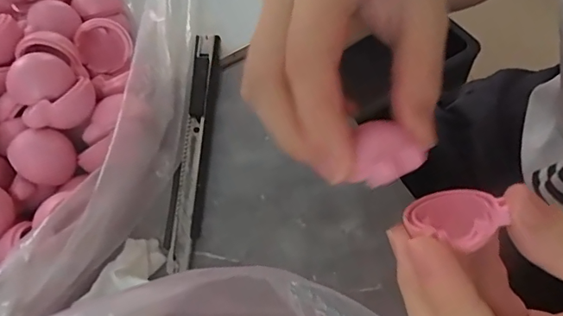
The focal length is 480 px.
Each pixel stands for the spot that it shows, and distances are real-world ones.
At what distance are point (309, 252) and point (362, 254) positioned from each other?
24 mm

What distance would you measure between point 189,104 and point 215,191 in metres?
0.049

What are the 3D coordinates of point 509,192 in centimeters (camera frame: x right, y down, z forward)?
(7.4, 1.1, 15.7)

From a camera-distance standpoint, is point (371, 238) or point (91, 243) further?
point (371, 238)

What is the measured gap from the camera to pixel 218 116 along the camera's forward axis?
258 millimetres

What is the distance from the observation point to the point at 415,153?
164 millimetres

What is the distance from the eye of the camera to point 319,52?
167 mm

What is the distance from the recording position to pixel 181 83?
252 mm

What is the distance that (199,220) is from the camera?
230 millimetres

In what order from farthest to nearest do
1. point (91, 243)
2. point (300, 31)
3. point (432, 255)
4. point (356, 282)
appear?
1. point (356, 282)
2. point (91, 243)
3. point (300, 31)
4. point (432, 255)

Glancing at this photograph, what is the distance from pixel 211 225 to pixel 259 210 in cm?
2.4

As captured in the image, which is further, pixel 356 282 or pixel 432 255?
pixel 356 282

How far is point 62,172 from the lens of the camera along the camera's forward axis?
0.221 metres

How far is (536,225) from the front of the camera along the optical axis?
15.1 cm

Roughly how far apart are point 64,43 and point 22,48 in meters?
0.019

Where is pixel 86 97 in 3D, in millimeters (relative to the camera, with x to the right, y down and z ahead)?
(-90, -28, 223)

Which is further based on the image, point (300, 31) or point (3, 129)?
point (3, 129)

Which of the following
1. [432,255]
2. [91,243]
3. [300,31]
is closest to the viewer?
[432,255]

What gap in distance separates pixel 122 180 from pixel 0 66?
0.091 m

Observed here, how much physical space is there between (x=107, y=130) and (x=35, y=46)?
5.4 cm

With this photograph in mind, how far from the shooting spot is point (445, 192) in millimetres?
170

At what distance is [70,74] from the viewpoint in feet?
0.757

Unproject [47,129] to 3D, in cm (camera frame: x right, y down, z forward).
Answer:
(-10.6, -1.3, 21.9)
